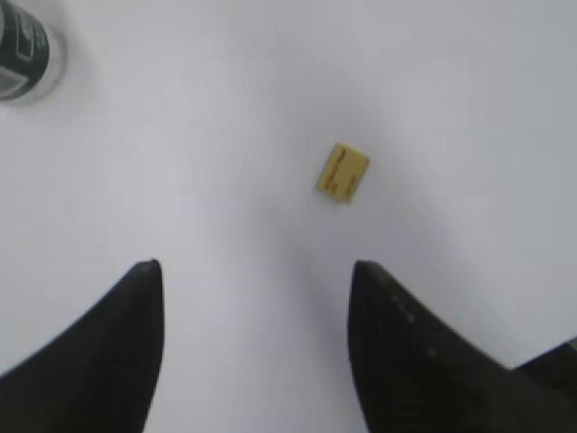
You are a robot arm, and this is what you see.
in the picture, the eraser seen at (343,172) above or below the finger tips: above
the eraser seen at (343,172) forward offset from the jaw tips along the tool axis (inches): 7
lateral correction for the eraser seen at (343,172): right
